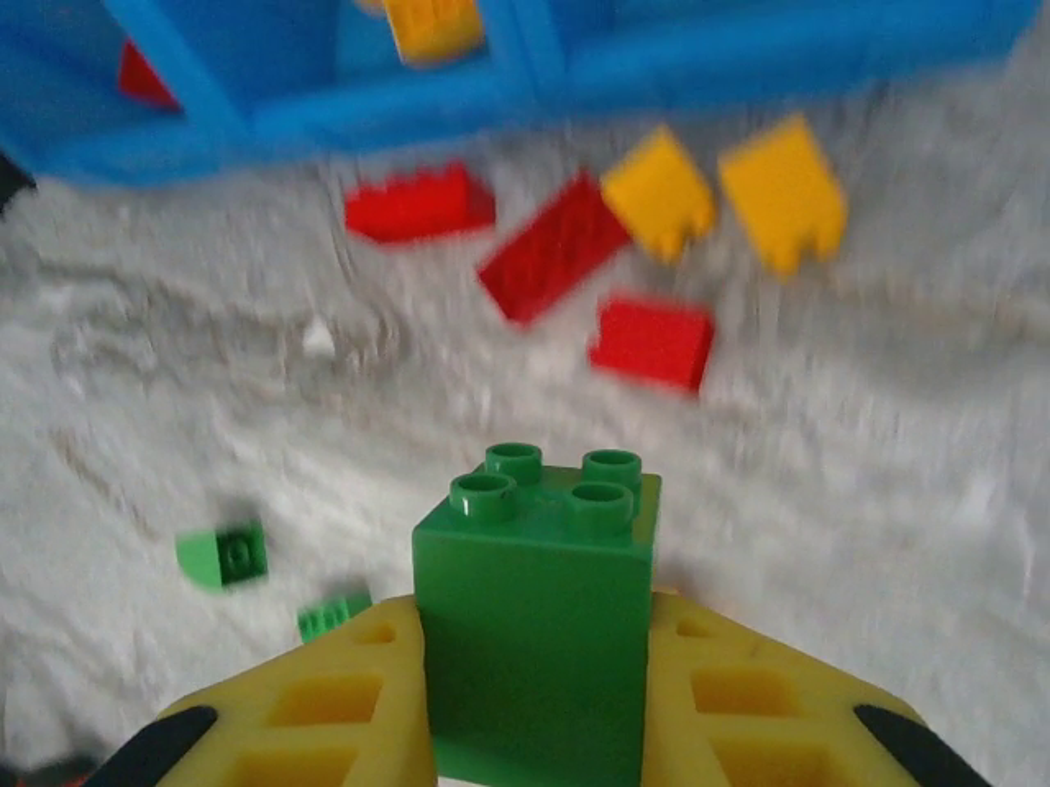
What's the span of the small red plastic brick at (575,233) along its longest direction?
a) 0.06 meters
b) 0.13 meters
c) 0.09 meters
a
gripper aperture needed for the small red plastic brick at (575,233)?
a) 0.03 meters
b) 0.12 meters
c) 0.06 meters
a
What's farther from the viewpoint: the tall green brick at (534,553) or the small red plastic brick at (575,233)?
a) the tall green brick
b) the small red plastic brick
b
